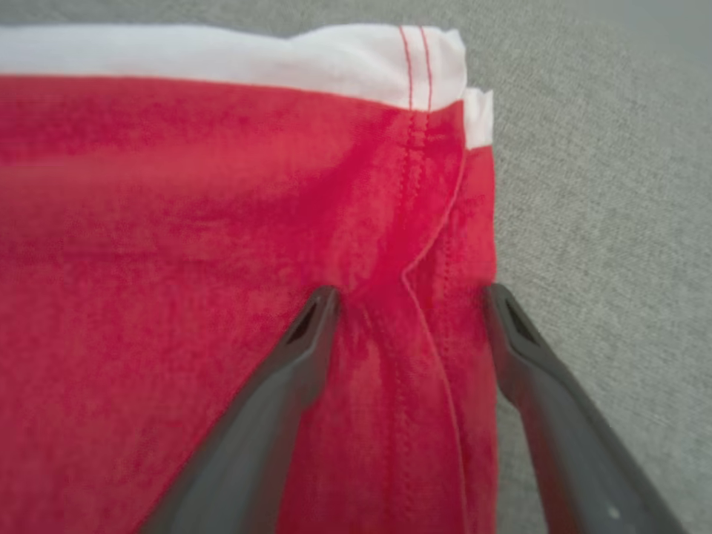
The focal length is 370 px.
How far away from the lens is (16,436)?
8.6 centimetres

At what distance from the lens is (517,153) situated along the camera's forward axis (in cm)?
10.7

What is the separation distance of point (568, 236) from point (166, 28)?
0.440ft

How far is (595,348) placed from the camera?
94mm

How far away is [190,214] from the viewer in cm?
9.9

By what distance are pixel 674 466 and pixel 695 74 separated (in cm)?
14.4

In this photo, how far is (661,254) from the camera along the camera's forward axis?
0.336 ft

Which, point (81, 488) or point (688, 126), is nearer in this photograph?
point (81, 488)

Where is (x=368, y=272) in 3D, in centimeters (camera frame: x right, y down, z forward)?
(0.4, 0.2, 9.9)

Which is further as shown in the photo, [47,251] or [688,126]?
[688,126]

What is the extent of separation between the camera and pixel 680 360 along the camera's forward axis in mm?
95

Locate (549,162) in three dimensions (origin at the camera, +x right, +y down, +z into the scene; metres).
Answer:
(0.060, -0.032, 0.107)

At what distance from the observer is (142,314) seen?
3.74 inches

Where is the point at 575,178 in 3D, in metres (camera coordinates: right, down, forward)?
(0.068, -0.027, 0.107)

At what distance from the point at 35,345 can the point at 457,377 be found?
101 millimetres

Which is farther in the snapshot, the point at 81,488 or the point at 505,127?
the point at 505,127

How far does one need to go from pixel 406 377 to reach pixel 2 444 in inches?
3.62

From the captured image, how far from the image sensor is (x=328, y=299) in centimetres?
9.3

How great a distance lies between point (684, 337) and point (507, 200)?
0.217ft

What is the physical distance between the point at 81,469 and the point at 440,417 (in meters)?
0.082

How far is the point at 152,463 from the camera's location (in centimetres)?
8.6
